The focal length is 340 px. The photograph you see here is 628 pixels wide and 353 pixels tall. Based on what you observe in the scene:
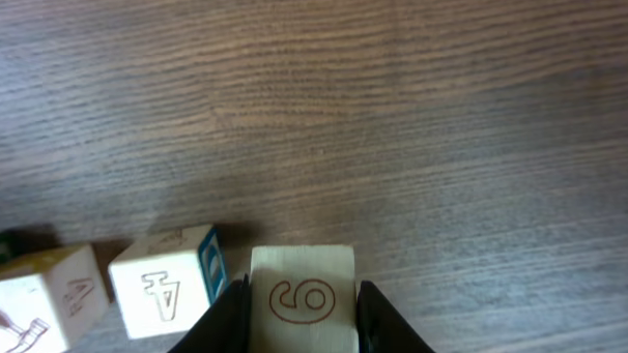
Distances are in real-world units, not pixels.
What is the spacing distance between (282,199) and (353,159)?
0.03 m

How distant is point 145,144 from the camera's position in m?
0.13

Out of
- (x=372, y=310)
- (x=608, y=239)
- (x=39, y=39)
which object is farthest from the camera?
(x=608, y=239)

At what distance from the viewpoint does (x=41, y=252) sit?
0.442ft

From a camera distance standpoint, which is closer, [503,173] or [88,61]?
[88,61]

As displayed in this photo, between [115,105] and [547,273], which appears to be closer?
[115,105]

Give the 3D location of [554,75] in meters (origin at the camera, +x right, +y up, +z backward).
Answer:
(0.100, 0.042, -0.141)

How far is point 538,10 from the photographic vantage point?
0.14 meters

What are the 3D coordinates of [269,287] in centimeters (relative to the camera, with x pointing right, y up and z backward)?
(-1.2, -3.0, -9.1)

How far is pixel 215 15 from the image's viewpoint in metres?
0.13

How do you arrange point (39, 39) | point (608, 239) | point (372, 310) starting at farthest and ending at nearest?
point (608, 239), point (39, 39), point (372, 310)

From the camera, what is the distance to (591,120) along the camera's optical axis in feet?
0.48

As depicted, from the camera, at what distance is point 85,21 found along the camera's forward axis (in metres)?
0.12

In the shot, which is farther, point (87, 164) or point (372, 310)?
point (87, 164)

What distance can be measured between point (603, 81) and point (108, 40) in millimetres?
201

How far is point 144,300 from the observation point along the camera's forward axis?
0.370 ft

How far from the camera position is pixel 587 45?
14.0 centimetres

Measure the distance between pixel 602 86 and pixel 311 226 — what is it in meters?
0.14

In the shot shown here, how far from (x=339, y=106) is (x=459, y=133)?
2.04 inches

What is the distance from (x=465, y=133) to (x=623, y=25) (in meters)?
0.08

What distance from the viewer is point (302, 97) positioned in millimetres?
134

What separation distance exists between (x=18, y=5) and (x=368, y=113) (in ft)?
0.45

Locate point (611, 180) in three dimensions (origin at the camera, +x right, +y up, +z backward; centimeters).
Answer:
(13.2, -0.2, -15.1)
